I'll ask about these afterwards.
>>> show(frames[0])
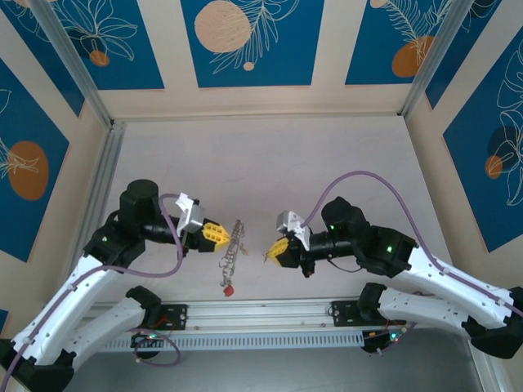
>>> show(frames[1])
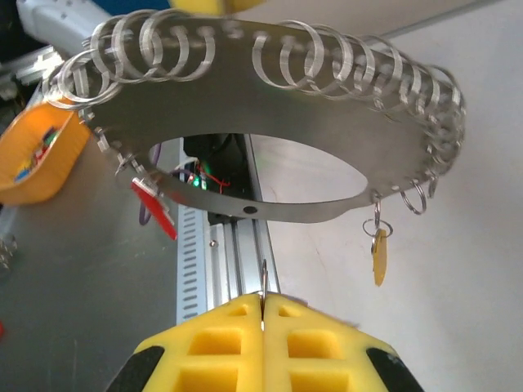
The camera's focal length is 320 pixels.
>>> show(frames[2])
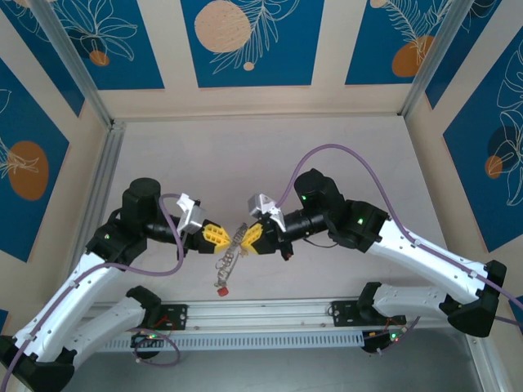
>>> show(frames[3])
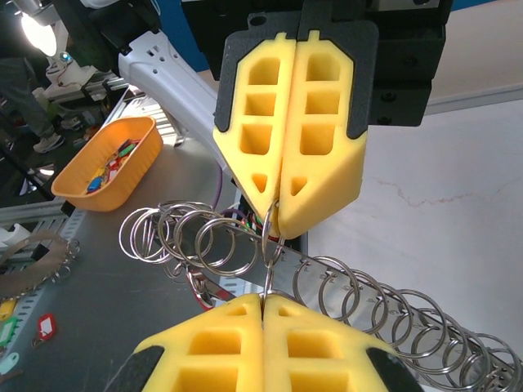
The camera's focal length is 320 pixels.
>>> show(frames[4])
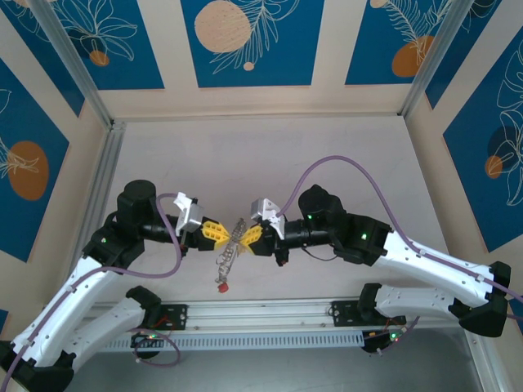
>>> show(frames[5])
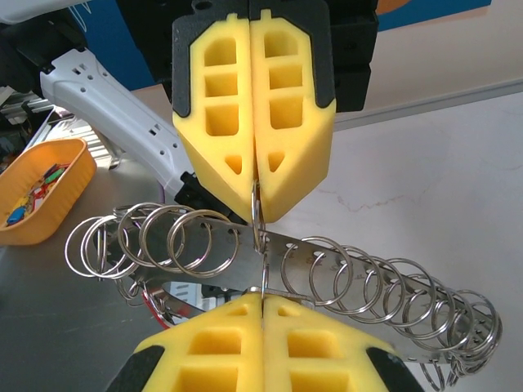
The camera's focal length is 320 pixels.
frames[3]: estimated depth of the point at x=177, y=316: 45.0cm
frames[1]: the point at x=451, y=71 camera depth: 50.5cm
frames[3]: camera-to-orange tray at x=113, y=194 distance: 61.5cm
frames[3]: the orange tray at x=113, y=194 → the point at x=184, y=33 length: 34.7cm
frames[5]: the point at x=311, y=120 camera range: 9.4cm
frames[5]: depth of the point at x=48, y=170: 70.2cm
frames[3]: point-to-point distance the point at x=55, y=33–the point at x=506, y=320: 119.4cm
